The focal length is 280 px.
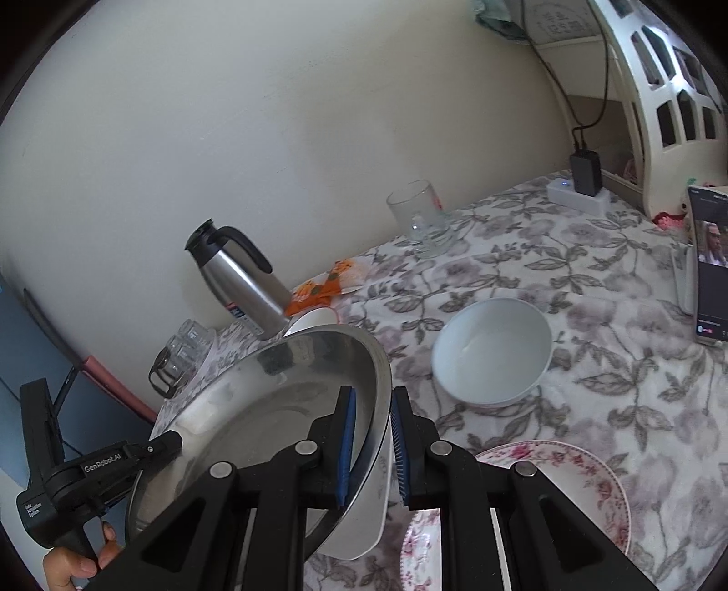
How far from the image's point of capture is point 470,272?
1.235ft

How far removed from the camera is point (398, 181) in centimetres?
52.6

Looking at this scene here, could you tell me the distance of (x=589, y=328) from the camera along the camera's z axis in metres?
0.224

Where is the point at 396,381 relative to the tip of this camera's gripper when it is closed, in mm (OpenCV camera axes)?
(32, 36, 197)

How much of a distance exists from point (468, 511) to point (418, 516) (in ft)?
0.576

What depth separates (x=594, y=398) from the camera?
182mm

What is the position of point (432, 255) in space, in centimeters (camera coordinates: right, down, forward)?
(10.5, -10.8, 45.0)

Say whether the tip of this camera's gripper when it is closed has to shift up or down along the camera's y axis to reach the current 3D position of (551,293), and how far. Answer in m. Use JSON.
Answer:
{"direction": "up", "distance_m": 0.068}

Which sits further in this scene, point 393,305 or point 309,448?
point 393,305

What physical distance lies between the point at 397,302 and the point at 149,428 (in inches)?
66.47

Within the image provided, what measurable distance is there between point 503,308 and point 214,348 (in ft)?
2.410

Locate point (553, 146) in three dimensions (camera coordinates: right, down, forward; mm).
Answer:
(403, -382, 424)

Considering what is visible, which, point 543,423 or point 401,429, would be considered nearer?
point 401,429

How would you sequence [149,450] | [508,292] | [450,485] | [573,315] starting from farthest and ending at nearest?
[508,292]
[573,315]
[149,450]
[450,485]

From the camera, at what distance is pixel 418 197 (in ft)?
1.268

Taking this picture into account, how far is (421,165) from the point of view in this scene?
500mm

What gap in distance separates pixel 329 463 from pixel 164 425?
0.828 m

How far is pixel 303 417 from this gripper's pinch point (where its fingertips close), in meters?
0.070

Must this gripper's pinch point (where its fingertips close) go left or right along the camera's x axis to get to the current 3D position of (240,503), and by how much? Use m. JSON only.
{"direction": "left", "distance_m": 0.037}

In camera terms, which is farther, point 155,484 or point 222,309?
point 222,309

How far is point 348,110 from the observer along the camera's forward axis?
427 mm

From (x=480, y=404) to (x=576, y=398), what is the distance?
10.0cm

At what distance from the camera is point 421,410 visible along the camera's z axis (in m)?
0.282

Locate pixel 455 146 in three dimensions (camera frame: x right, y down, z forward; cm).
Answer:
(17.4, -35.2, 46.6)

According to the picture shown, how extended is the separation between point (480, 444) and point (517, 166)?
55.5cm

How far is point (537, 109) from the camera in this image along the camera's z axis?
37.8 cm

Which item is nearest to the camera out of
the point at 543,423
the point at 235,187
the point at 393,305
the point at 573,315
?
the point at 543,423
